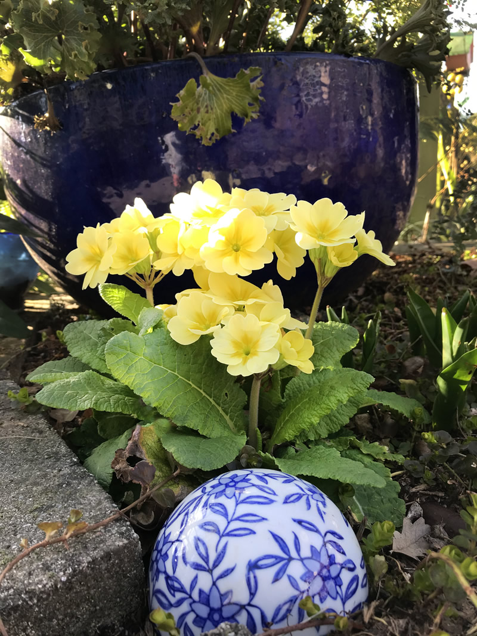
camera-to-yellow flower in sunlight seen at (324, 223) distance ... 0.352 meters
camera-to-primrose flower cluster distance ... 0.345 meters
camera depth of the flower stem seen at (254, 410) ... 0.360 meters
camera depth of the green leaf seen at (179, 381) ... 0.366 meters
